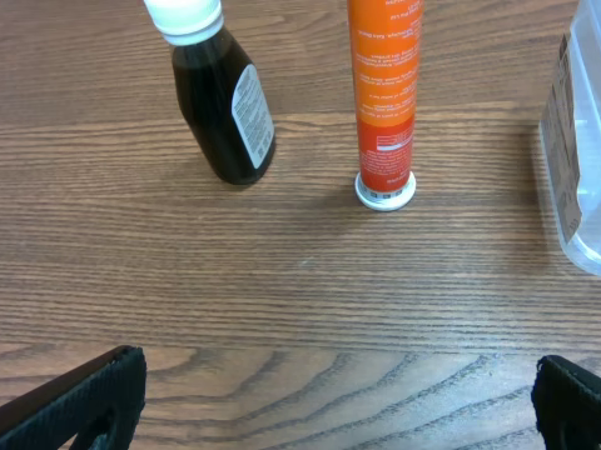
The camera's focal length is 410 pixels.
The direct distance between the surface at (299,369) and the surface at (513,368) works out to 10 centimetres.
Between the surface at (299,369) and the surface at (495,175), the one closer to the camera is the surface at (299,369).
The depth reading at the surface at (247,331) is 20 centimetres.
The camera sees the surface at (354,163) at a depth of 25 centimetres.
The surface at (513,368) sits 17 centimetres from the camera.
